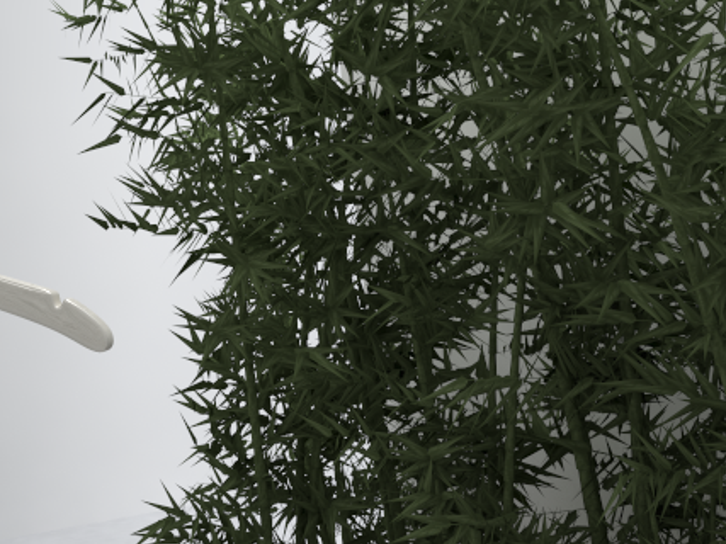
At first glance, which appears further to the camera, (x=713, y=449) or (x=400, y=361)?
(x=400, y=361)

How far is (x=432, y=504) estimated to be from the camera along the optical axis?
3.29 metres

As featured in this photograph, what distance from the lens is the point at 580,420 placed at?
3.23m

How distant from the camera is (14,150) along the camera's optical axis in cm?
844

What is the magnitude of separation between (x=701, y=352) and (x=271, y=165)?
1.10m

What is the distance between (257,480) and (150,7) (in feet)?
18.3

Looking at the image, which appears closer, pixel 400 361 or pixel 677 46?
pixel 677 46

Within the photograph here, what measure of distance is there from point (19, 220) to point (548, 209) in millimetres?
5964

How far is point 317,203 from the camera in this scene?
3.72 meters

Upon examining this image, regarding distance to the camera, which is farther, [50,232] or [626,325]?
[50,232]

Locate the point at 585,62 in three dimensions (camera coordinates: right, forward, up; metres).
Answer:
(0.45, 3.03, 0.42)

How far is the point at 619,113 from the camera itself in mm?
3972

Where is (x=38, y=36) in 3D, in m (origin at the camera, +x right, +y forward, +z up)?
(-1.83, 8.52, 1.33)

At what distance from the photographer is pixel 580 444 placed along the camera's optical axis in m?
3.23

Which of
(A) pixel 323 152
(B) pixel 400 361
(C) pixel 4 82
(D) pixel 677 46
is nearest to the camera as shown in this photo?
(D) pixel 677 46

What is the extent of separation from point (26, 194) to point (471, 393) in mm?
5873

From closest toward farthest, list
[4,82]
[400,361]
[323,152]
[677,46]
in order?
[677,46]
[323,152]
[400,361]
[4,82]

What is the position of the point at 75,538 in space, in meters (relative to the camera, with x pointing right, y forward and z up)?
(-1.54, 8.12, -1.43)

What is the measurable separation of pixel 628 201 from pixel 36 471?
5845mm

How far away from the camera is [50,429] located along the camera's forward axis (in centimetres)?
847

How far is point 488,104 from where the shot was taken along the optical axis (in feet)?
9.14

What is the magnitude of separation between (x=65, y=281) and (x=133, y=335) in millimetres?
503

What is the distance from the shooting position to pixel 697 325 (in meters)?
2.79
